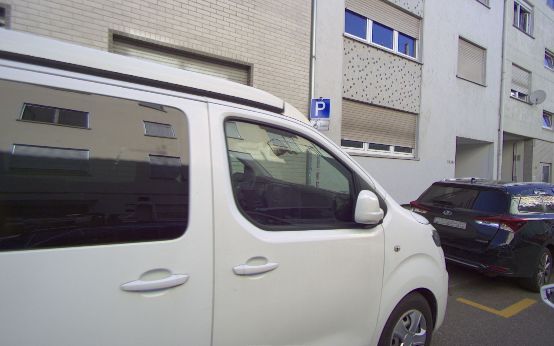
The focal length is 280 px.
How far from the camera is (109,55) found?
1016 millimetres

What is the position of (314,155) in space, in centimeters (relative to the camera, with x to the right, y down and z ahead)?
(21, -11, 169)

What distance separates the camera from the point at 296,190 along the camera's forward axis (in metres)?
1.56

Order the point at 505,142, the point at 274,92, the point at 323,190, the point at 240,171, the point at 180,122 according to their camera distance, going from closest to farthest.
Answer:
the point at 180,122 < the point at 240,171 < the point at 274,92 < the point at 323,190 < the point at 505,142

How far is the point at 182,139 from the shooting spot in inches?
51.3

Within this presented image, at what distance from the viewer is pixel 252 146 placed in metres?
1.51

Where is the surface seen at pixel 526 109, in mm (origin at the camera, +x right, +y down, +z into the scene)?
(11103, -2849, 12742)

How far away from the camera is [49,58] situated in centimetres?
112

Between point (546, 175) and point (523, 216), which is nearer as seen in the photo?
point (523, 216)

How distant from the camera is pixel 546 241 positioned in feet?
13.4

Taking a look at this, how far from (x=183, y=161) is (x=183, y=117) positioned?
0.33 metres

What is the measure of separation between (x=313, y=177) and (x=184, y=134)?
2.47 ft

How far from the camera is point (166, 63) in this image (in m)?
1.15

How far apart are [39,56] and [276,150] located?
107 centimetres

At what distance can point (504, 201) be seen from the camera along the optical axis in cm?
379

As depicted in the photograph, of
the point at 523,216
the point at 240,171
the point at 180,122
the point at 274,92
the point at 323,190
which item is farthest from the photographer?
the point at 523,216

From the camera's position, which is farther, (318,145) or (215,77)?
(318,145)

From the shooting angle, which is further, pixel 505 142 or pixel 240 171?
pixel 505 142

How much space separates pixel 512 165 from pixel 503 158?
508 millimetres

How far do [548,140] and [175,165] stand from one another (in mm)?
19133

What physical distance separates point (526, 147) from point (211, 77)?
16.7 m

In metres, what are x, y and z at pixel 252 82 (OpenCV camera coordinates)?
(-0.13, -0.44, 1.41)

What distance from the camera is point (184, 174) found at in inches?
49.9
